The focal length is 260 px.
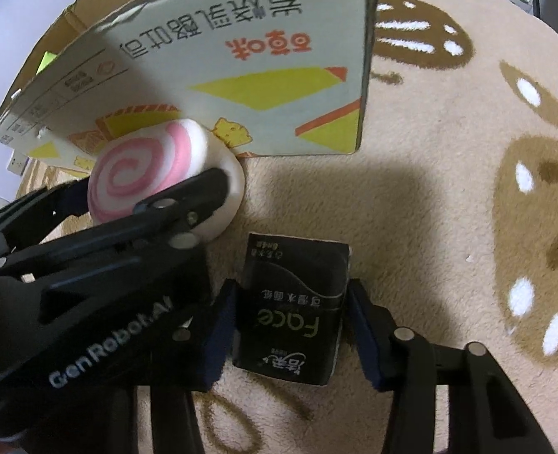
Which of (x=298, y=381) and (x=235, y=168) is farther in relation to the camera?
(x=235, y=168)

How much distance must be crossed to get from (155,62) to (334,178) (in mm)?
101

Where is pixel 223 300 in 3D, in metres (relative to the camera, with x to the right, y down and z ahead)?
(-0.022, 0.029, 0.097)

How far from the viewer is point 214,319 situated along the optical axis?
8.4cm

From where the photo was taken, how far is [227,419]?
0.379 feet

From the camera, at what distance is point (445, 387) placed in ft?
0.312

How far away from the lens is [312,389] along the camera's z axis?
111mm

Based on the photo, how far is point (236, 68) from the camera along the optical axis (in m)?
0.072

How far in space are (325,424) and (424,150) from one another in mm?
159

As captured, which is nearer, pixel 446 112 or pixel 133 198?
pixel 133 198

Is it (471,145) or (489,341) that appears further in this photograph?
(471,145)

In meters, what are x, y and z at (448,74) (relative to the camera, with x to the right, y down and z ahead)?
(0.116, -0.105, 0.125)

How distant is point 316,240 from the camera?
0.107 metres

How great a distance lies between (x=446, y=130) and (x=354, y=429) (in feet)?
0.576

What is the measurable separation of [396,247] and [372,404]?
0.083m

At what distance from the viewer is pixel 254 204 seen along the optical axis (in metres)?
0.139

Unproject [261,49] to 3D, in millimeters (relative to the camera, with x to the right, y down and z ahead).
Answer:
(-6, -53, 63)

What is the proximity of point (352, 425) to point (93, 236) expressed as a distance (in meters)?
0.142

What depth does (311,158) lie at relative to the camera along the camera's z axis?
136mm

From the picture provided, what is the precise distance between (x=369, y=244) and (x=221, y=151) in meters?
0.084

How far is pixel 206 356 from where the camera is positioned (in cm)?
6.7
